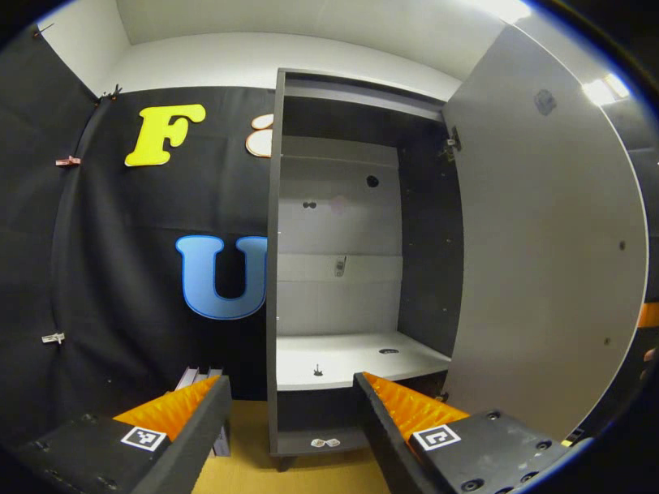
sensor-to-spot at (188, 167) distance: 0.791 metres
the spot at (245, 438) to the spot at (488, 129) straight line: 1.038 metres
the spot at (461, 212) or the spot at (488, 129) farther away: The spot at (461, 212)
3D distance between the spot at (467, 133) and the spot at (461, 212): 0.192 metres
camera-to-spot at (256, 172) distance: 0.872 metres
